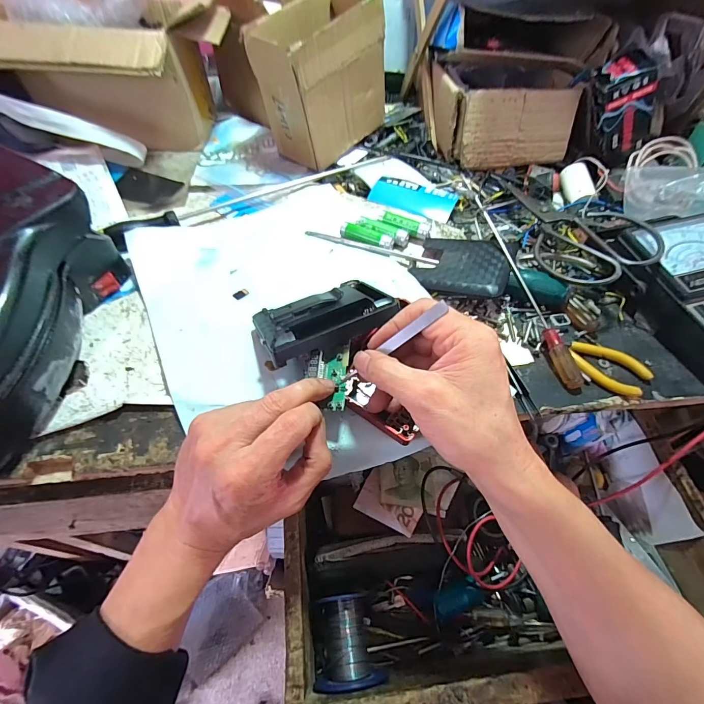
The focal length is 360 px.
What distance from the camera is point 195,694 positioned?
0.790 m

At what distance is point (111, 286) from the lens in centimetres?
37.8

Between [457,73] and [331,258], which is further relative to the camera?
[457,73]

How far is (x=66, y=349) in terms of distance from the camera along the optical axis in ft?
0.992

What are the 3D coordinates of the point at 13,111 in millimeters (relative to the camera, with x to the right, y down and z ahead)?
(-410, -292, 442)

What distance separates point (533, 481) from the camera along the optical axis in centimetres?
21.7

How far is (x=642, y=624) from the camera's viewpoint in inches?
8.34

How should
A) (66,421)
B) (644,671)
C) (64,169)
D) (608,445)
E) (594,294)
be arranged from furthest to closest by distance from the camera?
1. (64,169)
2. (608,445)
3. (594,294)
4. (66,421)
5. (644,671)

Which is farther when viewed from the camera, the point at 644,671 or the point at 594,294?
the point at 594,294

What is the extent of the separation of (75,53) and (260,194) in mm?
244

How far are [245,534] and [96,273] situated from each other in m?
0.294

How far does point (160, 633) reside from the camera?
0.230 meters

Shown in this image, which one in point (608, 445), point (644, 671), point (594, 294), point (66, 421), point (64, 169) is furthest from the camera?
point (64, 169)

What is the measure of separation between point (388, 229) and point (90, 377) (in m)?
0.336

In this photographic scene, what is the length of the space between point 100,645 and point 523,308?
0.432 m

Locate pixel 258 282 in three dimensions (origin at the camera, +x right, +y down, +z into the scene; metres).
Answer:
(-0.101, -0.076, 0.396)

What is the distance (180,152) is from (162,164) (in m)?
0.039

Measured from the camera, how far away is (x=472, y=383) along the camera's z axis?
223mm

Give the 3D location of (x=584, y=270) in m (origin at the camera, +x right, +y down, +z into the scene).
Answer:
(0.253, -0.088, 0.397)

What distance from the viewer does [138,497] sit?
0.342 meters

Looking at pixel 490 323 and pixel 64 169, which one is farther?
pixel 64 169

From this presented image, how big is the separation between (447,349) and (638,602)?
0.185 m

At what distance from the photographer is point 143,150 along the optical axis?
0.503 m
